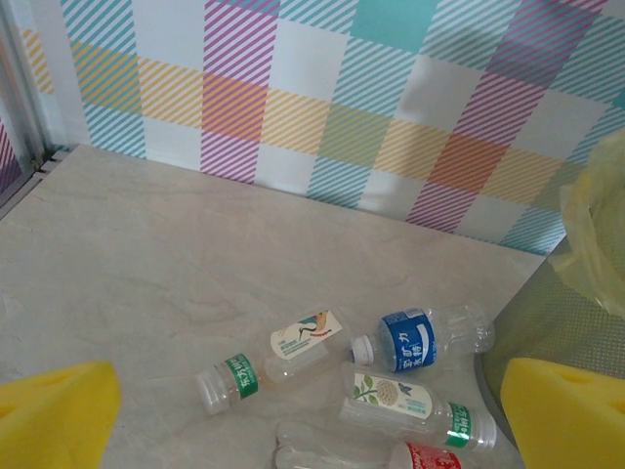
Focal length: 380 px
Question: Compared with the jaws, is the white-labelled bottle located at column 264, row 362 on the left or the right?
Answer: Left

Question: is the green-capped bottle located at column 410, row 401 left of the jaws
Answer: No

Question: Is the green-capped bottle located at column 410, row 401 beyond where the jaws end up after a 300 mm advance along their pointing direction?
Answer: No

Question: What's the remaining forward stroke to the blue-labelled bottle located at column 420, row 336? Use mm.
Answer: 256 mm

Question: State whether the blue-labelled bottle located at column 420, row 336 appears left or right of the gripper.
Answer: Right

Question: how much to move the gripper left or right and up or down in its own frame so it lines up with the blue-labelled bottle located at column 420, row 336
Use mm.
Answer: Right 122 mm / down 207 mm

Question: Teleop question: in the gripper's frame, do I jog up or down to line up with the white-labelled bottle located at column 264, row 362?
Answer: Down

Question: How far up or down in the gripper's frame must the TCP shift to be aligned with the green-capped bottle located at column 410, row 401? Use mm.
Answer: Down 227 mm

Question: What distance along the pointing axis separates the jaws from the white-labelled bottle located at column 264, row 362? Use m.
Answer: 0.209 m

